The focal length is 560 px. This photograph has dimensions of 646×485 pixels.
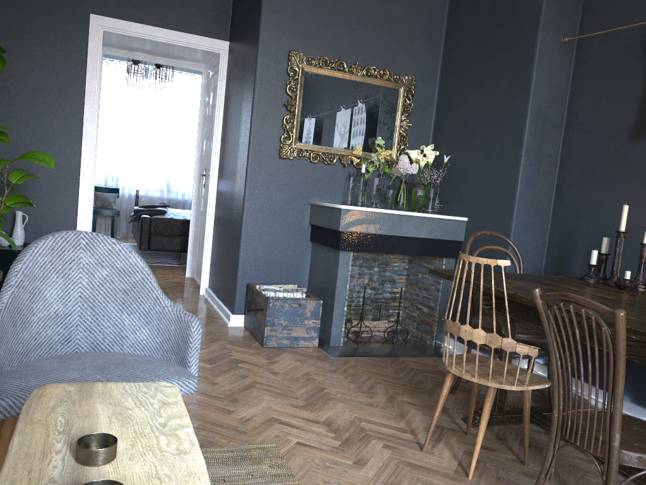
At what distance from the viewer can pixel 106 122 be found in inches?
349

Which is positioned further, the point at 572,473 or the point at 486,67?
the point at 486,67

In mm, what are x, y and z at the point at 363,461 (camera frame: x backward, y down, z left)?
(-2202, 825, -158)

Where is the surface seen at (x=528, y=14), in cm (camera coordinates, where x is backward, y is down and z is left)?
(-357, -151, -132)

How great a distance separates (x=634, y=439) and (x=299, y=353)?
7.24 ft

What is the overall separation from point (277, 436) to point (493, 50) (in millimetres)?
2986

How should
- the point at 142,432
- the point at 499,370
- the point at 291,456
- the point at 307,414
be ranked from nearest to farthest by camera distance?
1. the point at 142,432
2. the point at 291,456
3. the point at 499,370
4. the point at 307,414

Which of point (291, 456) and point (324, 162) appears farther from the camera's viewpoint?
point (324, 162)

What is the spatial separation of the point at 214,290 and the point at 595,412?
12.2 feet

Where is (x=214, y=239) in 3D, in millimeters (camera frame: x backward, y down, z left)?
(-5026, -111, 978)

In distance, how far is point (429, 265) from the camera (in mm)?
4258

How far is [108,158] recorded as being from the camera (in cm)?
890

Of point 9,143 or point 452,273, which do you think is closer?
point 452,273

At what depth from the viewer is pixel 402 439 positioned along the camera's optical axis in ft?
8.01

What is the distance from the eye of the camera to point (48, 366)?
5.58 feet

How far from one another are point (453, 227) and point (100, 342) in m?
2.74

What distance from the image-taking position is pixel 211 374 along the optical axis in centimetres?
303

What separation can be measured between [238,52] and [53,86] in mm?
1514

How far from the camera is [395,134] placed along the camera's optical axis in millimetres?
4390

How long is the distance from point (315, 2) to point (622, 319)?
11.1 feet

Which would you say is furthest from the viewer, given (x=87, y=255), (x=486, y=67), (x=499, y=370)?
(x=486, y=67)

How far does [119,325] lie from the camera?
6.38 feet

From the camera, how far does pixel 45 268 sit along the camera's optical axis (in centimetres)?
180
